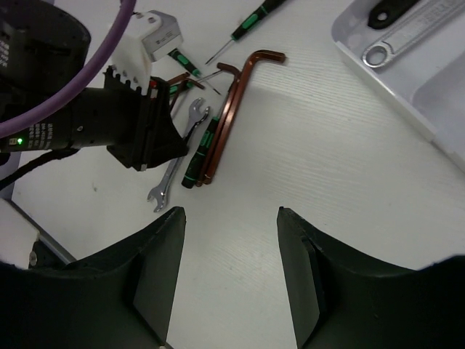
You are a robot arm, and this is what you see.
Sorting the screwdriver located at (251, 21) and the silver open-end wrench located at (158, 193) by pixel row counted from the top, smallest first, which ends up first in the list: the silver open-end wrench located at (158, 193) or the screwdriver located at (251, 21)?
the screwdriver
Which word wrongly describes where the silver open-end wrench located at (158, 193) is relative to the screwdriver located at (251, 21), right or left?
right
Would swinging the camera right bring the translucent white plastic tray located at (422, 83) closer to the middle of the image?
yes
